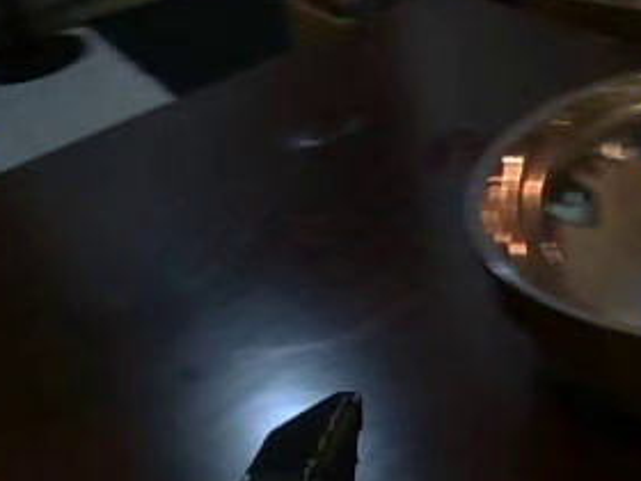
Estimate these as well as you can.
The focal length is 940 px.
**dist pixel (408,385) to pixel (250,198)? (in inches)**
Roughly 7.4 inches.

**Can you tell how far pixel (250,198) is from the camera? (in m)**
It's about 0.525 meters away.

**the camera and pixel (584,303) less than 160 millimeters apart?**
no

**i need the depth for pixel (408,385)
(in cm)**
It's 37.2 centimeters away.

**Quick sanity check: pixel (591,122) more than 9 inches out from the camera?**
yes

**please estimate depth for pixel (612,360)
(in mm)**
Its depth is about 290 millimeters.

